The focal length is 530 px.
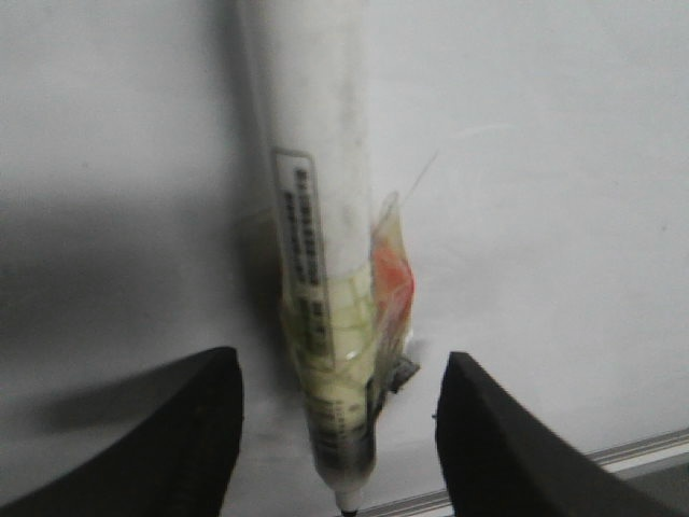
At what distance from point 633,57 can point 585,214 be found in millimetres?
36

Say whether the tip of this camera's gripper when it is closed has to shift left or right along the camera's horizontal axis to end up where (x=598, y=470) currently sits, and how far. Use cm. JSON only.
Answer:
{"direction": "right", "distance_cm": 3.5}

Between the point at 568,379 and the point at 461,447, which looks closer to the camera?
the point at 461,447

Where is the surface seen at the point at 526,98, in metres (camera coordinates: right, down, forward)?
(0.035, -0.026, 0.101)

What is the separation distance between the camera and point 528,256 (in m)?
0.127

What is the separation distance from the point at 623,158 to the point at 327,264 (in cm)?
7.4

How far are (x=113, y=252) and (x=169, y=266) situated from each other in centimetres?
1.0

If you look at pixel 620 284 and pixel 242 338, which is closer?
pixel 242 338

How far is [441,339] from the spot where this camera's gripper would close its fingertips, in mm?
34

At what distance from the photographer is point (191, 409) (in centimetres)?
8.6

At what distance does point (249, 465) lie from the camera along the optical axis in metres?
0.151

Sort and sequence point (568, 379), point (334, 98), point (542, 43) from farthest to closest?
point (568, 379) → point (542, 43) → point (334, 98)

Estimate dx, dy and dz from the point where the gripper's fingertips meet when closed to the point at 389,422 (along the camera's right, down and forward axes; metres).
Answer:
(0.013, 0.021, 0.039)

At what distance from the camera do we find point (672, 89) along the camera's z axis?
0.108m

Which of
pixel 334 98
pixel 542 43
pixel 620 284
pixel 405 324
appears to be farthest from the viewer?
pixel 620 284

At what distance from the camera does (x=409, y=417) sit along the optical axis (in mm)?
156

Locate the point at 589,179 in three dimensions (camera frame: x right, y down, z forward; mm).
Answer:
(54, -13, 117)

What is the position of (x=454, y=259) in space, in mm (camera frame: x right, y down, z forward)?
(25, 5, 122)

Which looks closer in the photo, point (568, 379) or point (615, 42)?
point (615, 42)

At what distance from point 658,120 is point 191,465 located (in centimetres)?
11.1

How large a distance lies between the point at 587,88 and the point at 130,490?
101 millimetres

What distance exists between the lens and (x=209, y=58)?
0.273ft

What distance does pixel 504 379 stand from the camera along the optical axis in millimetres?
156

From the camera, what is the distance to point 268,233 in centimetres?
10.5

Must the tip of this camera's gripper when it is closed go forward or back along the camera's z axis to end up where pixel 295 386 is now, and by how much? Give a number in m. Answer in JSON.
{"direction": "forward", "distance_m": 0.019}

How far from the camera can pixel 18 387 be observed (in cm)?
11.3
